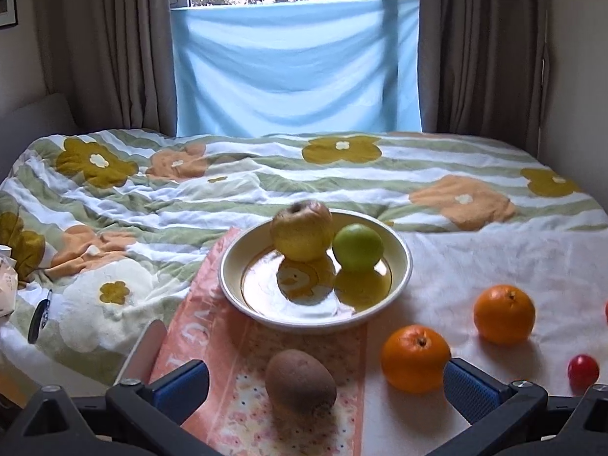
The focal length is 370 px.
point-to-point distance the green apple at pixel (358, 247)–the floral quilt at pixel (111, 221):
85.5 cm
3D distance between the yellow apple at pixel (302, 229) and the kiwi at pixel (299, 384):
17.5 cm
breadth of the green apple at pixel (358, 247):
5.3 cm
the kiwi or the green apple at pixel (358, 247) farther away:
The green apple
